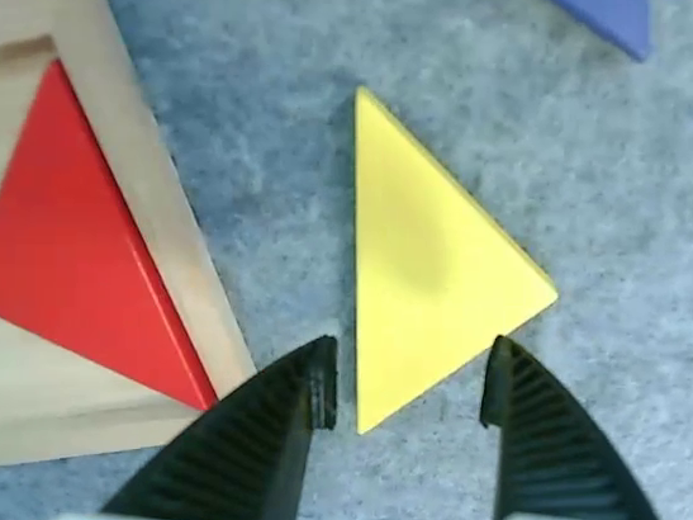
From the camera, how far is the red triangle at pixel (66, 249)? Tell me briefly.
Around 13.8 centimeters.

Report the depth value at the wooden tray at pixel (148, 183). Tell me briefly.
13.0 centimeters.

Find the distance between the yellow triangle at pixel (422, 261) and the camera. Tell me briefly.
13.8 centimeters.

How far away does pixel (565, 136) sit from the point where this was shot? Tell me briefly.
Somewhere near 12.5 centimeters.

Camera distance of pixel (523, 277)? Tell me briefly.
Estimated at 13.7 centimeters.

